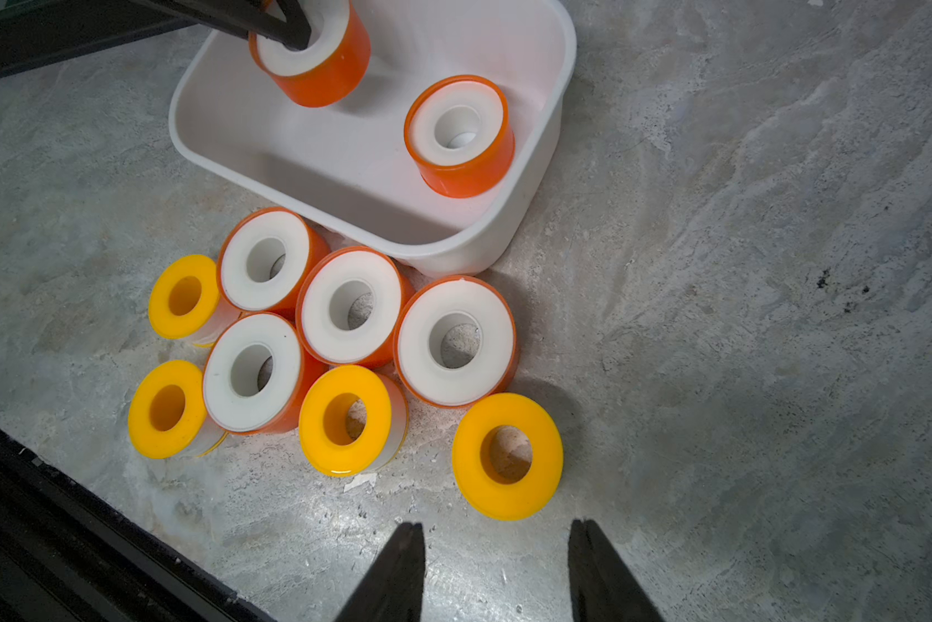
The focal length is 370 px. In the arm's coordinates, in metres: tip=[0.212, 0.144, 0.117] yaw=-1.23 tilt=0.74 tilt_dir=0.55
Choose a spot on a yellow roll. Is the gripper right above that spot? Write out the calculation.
Yellow roll: pixel (505, 500)
Spot straight below the gripper: (523, 490)
Offset right in the image: about -0.009 m
Offset up in the image: about -0.004 m
Image right, in the arm's axes = (cos(yaw), sin(yaw)) = (cos(-1.23), sin(-1.23)) = (0.334, -0.942)
Image up, in the arm's axes = (-sin(yaw), cos(yaw)) = (0.942, 0.334)
Move = offset right * image right + offset up * image up = -0.009 * (0.334, -0.942) + (-0.004) * (0.942, 0.334) = (-0.007, 0.007) m
Target = tip + move = (0.212, 0.144) + (-0.007, 0.007) = (0.205, 0.151) m
Length of the move = sqrt((-0.007)^2 + 0.007^2) = 0.010 m
Lined up (within 0.02 m)? 0.010 < 0.02, so yes
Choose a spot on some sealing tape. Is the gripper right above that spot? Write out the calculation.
Sealing tape: pixel (169, 423)
Spot straight below the gripper: (523, 490)
Offset right in the image: about -0.232 m
Offset up in the image: about 0.027 m
Image right, in the arm's axes = (cos(yaw), sin(yaw)) = (cos(-1.23), sin(-1.23)) = (0.334, -0.942)
Image up, in the arm's axes = (-sin(yaw), cos(yaw)) = (0.942, 0.334)
Move = offset right * image right + offset up * image up = -0.232 * (0.334, -0.942) + 0.027 * (0.942, 0.334) = (-0.052, 0.228) m
Target = tip + move = (0.212, 0.144) + (-0.052, 0.228) = (0.160, 0.372) m
Length of the move = sqrt((-0.052)^2 + 0.228^2) = 0.234 m
Lined up (within 0.02 m)? 0.234 >= 0.02, so no
